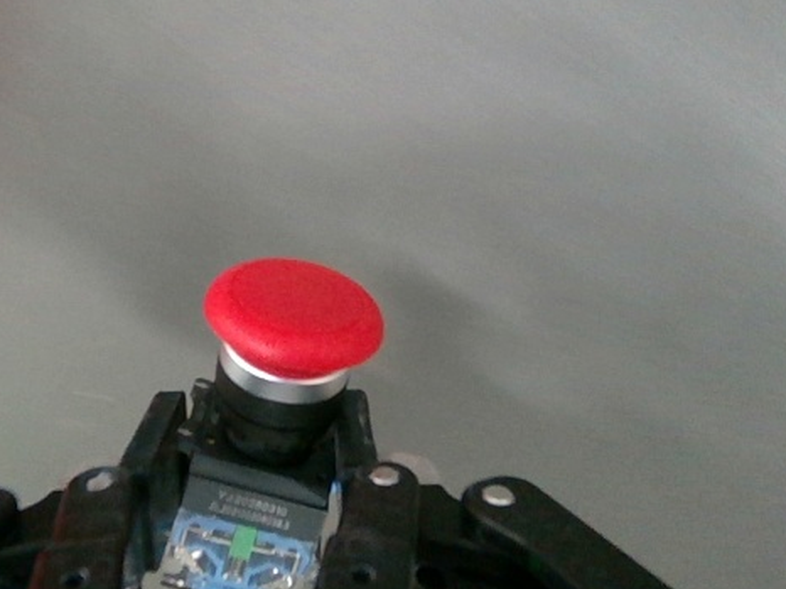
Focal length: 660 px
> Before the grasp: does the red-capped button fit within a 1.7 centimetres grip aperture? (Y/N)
N.
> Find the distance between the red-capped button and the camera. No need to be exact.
About 13 centimetres.
